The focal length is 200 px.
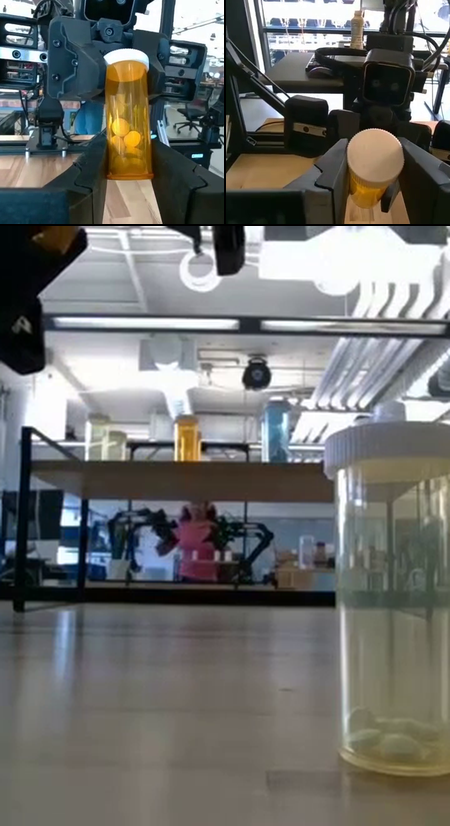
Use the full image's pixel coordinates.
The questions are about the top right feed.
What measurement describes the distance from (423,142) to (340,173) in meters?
0.13

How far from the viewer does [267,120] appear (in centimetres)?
66.0

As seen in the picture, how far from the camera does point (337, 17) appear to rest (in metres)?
3.24

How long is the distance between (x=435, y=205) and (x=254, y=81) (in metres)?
0.43

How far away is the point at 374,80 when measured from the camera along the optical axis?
182mm

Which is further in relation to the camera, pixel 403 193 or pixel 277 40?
pixel 277 40

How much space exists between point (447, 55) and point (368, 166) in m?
2.33

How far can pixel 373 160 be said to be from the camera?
0.08 metres

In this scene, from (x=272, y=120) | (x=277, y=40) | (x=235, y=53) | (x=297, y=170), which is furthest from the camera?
(x=277, y=40)

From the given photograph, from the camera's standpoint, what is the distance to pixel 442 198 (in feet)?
0.20

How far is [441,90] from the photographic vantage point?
2.35 meters

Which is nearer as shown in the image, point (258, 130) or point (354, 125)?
point (354, 125)

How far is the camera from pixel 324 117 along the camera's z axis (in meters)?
0.20

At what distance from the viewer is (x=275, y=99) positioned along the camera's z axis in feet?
1.48

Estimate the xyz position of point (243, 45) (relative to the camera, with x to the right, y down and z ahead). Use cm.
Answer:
(-139.2, -99.4, 309.2)

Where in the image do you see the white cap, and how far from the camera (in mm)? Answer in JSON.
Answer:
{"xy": [358, 163], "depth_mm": 84}

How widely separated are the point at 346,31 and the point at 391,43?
130.21 inches

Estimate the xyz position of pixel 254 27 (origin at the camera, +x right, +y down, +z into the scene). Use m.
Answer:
(-1.302, -1.329, 3.243)
